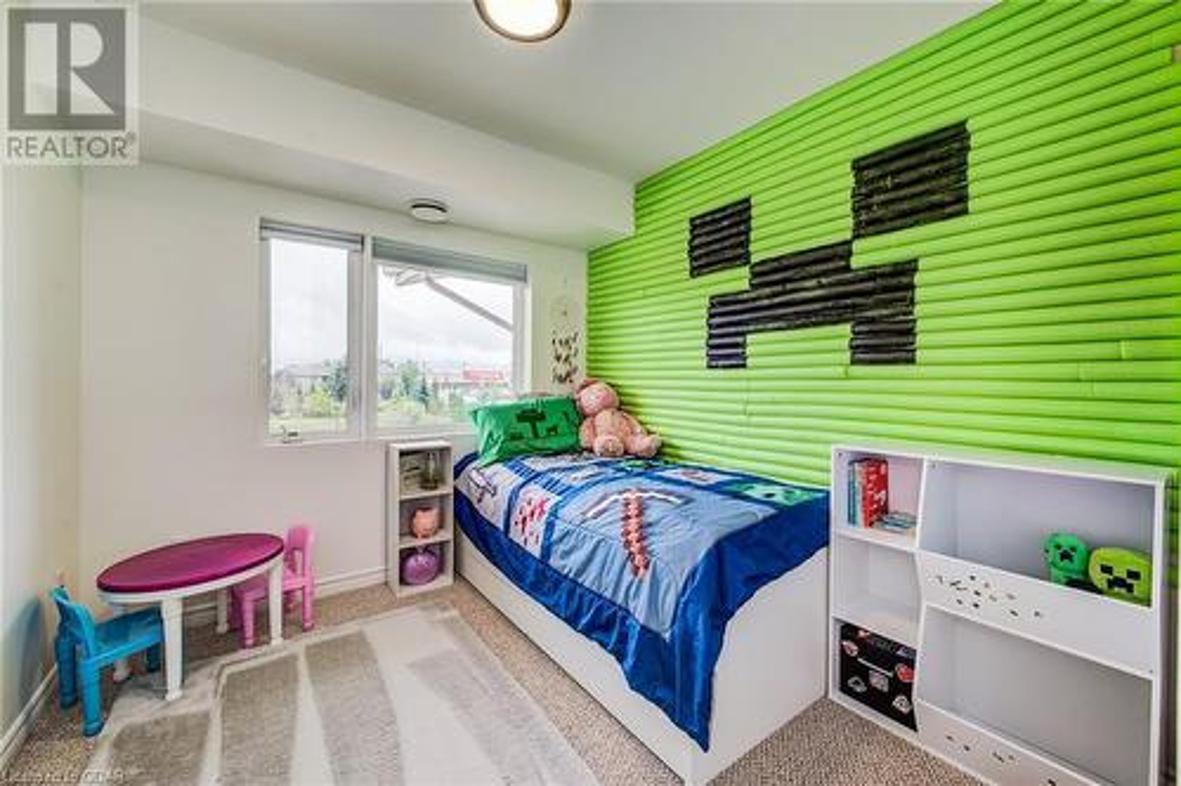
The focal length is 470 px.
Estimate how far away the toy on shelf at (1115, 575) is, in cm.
135.6
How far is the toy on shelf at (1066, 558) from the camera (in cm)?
146.1
